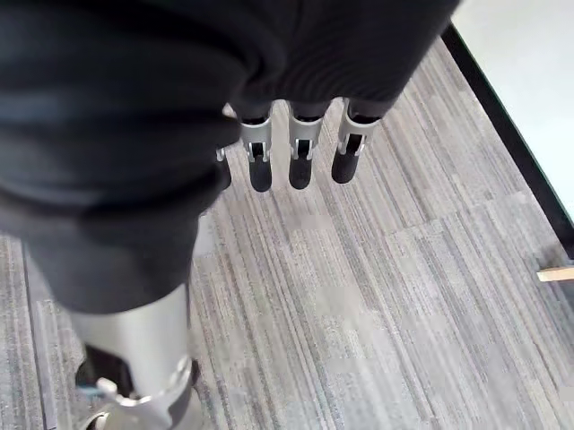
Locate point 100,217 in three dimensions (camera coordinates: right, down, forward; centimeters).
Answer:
(-3.8, -0.3, 6.3)

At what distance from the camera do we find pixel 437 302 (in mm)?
538

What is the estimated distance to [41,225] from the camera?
0.203 ft

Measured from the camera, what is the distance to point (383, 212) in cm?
57.8

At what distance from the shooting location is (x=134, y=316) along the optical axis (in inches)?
3.47

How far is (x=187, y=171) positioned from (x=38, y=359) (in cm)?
52.8

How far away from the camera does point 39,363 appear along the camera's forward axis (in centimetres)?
42.1

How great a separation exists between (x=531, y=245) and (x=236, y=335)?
0.639m

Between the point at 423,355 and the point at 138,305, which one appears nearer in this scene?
the point at 138,305

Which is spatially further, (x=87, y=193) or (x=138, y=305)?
(x=138, y=305)

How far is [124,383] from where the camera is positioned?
118mm

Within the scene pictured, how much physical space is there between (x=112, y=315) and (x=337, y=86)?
94 millimetres

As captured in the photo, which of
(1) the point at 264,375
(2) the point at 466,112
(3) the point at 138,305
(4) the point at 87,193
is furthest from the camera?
(2) the point at 466,112

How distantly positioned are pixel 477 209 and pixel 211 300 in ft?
1.906

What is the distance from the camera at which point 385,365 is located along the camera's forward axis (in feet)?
1.616

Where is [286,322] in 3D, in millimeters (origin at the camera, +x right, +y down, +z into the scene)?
(23, 163, 490)

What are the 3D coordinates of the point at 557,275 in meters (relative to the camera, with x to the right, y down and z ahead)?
(0.570, 0.094, 0.564)

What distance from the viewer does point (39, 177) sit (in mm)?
56

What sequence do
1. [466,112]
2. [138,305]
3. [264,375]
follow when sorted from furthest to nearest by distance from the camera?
[466,112] > [264,375] > [138,305]

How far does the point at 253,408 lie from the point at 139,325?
1.431 ft

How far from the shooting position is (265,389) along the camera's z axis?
18.02 inches

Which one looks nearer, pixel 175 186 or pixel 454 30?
pixel 175 186

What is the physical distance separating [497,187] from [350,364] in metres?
0.509
